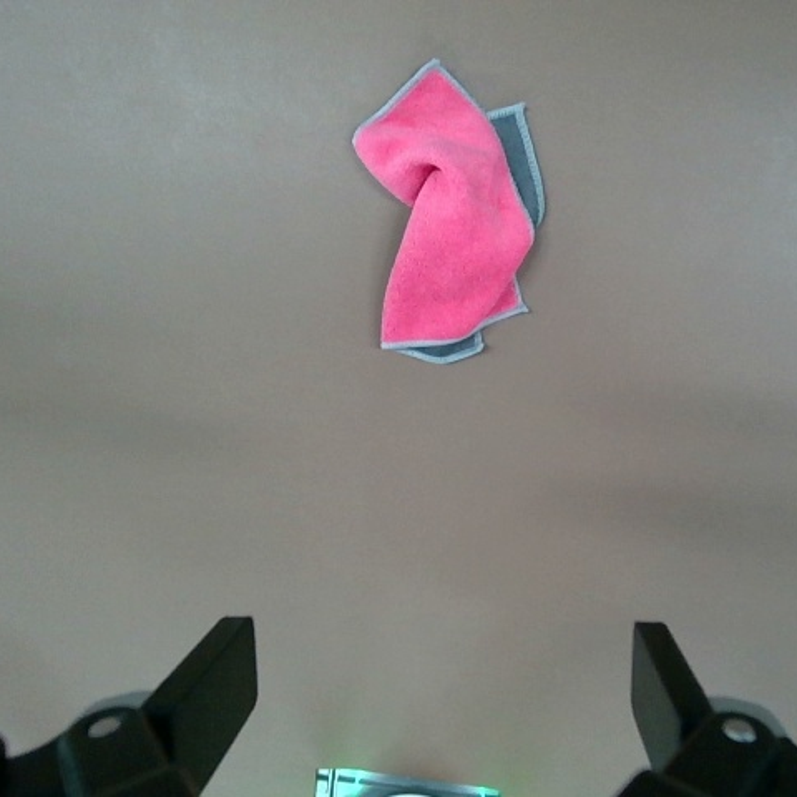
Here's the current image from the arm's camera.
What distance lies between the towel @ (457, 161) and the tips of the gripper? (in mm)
399 millimeters

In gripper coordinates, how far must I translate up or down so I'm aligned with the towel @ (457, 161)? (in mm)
up: 201 millimeters

